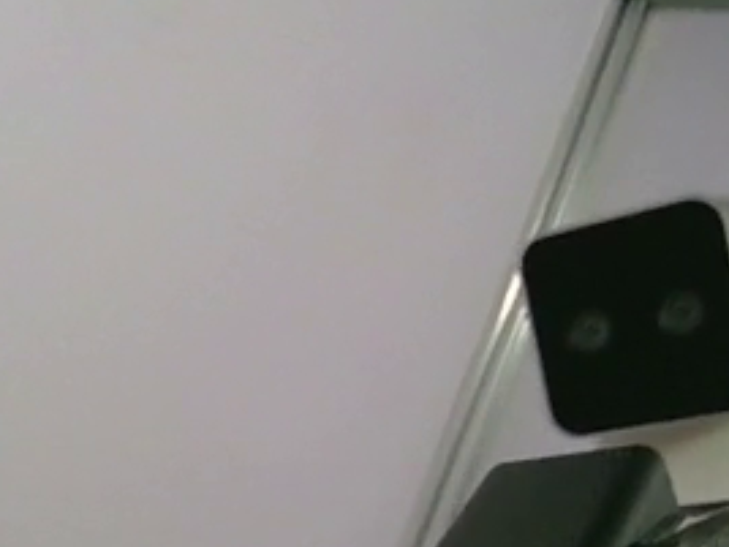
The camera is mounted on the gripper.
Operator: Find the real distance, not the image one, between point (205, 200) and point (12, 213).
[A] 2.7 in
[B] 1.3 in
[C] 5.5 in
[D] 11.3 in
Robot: [C]
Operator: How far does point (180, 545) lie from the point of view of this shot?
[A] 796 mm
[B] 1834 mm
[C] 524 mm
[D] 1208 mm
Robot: [A]
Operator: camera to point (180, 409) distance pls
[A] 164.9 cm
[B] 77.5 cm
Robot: [B]
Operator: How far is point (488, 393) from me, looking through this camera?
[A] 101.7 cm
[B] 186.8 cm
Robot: [A]
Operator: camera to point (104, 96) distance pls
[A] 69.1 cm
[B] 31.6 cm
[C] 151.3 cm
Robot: [A]
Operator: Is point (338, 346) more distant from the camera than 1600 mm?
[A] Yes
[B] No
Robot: [B]
